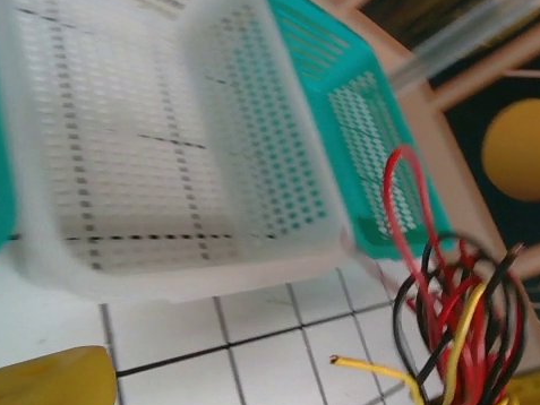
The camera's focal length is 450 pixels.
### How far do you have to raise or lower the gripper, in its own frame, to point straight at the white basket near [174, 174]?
3.3 in down

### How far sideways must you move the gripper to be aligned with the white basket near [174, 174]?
5.6 in to the left

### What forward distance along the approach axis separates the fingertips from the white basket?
roughly 12.1 in

